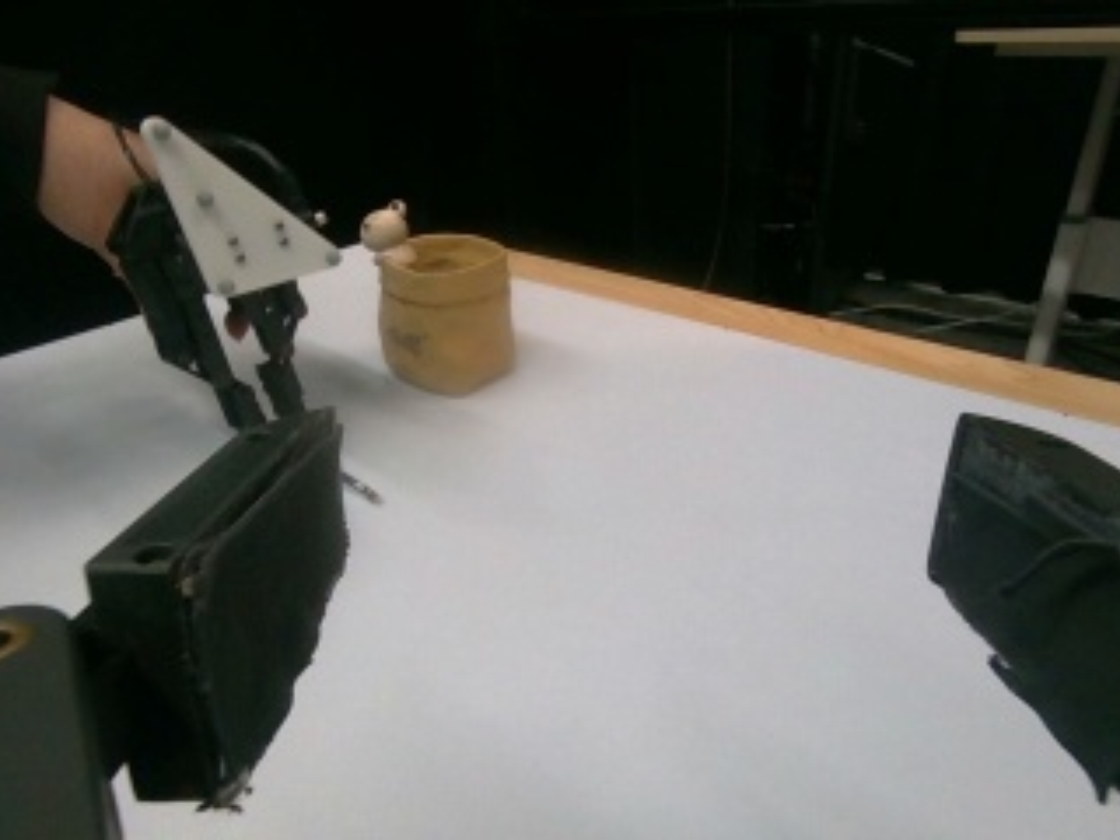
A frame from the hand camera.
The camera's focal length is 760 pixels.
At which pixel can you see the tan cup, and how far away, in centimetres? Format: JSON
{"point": [446, 313], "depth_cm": 42.3}
